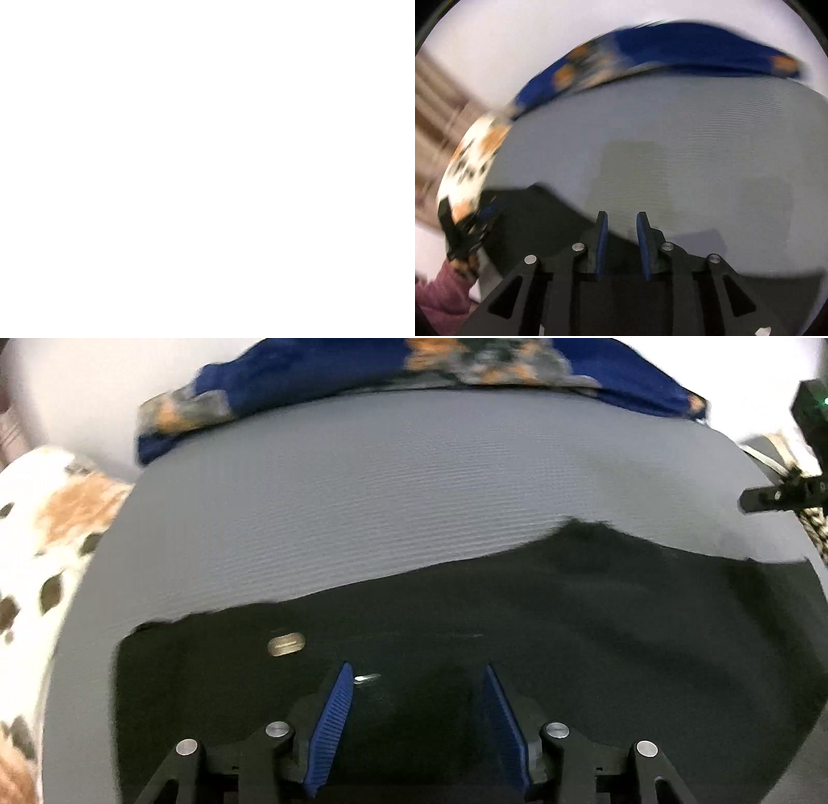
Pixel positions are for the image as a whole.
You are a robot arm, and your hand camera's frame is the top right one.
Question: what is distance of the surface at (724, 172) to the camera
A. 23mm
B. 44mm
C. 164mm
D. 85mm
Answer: C. 164mm

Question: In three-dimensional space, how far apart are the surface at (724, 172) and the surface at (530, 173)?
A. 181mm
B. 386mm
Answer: B. 386mm

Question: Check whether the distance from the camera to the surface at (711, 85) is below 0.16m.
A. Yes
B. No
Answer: B. No

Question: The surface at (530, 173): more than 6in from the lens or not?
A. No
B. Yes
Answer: B. Yes

